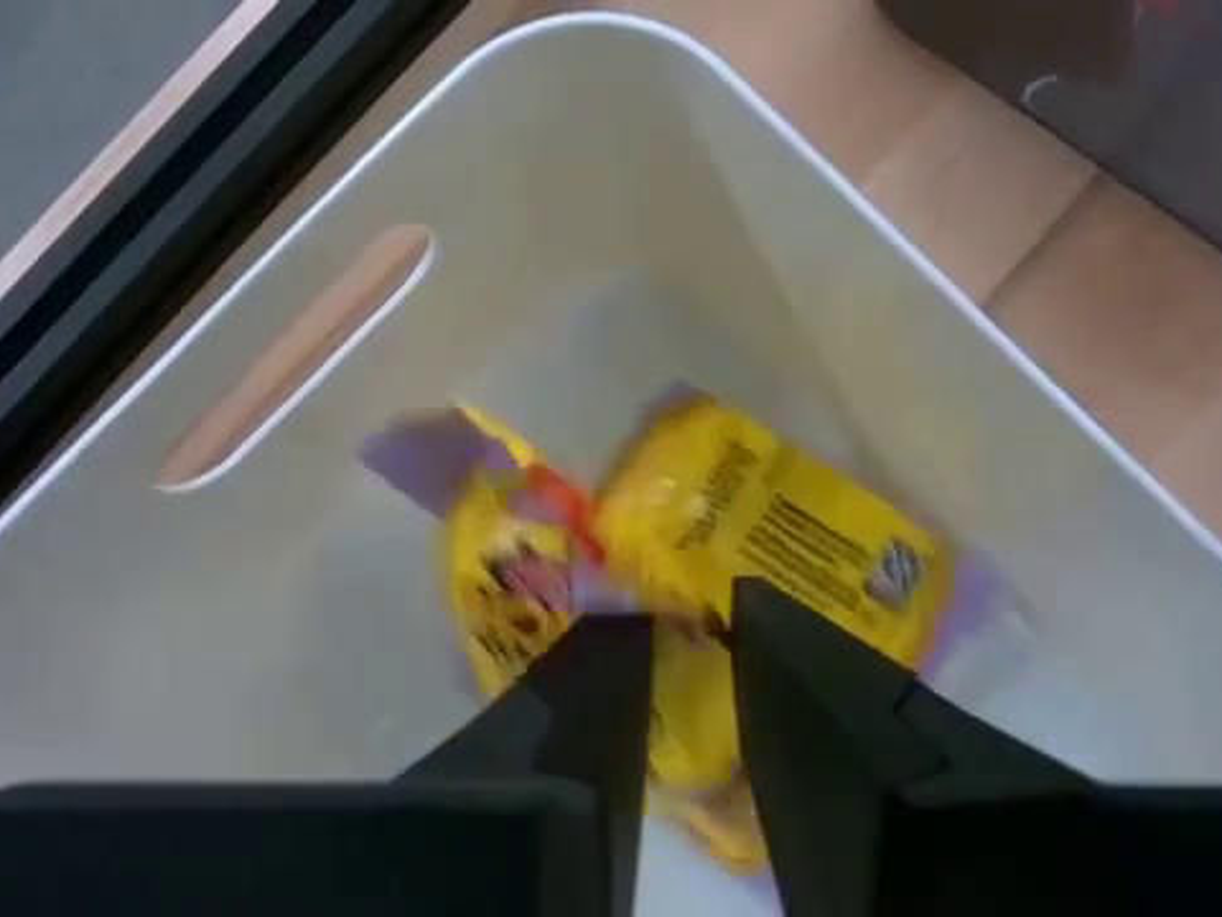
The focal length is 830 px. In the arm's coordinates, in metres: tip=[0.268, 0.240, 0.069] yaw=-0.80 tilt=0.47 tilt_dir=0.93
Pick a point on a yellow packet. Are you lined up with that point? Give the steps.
Yellow packet: pixel (775, 548)
Where the gripper would land: (689, 596)
Gap right in the image ≈ 0.017 m
Gap up in the image ≈ 0.009 m
Image right, in the arm's axes = (cos(yaw), sin(yaw)) = (cos(-0.80), sin(-0.80)) = (0.697, -0.717)
Image up, in the arm's axes = (-sin(yaw), cos(yaw)) = (0.717, 0.697)
Move = gap right * image right + gap up * image up = 0.017 * (0.697, -0.717) + 0.009 * (0.717, 0.697) = (0.018, -0.006) m
Target = tip + move = (0.268, 0.240) + (0.018, -0.006) = (0.286, 0.234) m
Length of the move = sqrt(0.018^2 + (-0.006)^2) = 0.019 m
Lined up (within 0.02 m)? 0.019 < 0.02, so yes
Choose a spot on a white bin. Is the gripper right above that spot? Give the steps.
White bin: pixel (561, 154)
Where the gripper would land: (689, 596)
Gap right in the image ≈ -0.019 m
Gap up in the image ≈ 0.068 m
Image right, in the arm's axes = (cos(yaw), sin(yaw)) = (cos(-0.80), sin(-0.80)) = (0.697, -0.717)
Image up, in the arm's axes = (-sin(yaw), cos(yaw)) = (0.717, 0.697)
Move = gap right * image right + gap up * image up = -0.019 * (0.697, -0.717) + 0.068 * (0.717, 0.697) = (0.036, 0.061) m
Target = tip + move = (0.268, 0.240) + (0.036, 0.061) = (0.304, 0.301) m
Length of the move = sqrt(0.036^2 + 0.061^2) = 0.071 m
Lined up (within 0.02 m)? 0.071 >= 0.02, so no
